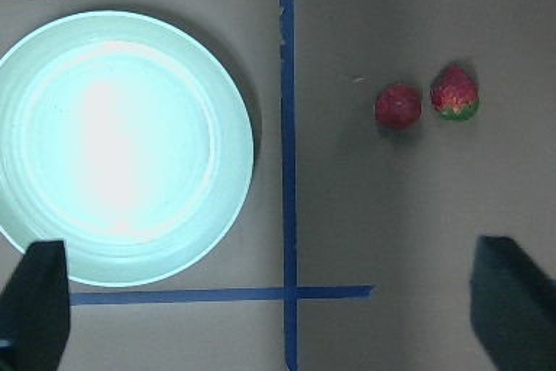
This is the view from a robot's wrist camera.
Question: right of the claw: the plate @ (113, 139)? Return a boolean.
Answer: false

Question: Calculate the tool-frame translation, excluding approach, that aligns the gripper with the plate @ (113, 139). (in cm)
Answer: 9.5 centimeters left, then 6.1 centimeters down

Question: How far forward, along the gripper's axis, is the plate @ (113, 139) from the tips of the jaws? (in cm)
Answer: approx. 31.9 centimeters

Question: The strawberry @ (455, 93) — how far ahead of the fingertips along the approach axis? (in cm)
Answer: approx. 30.1 centimeters

